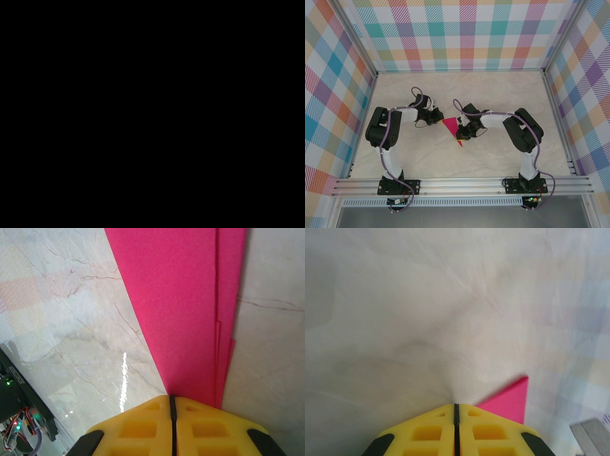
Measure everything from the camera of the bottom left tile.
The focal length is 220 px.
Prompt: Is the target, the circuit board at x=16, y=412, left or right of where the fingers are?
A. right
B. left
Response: B

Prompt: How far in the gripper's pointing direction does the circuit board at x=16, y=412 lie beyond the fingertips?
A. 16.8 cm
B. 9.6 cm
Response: A

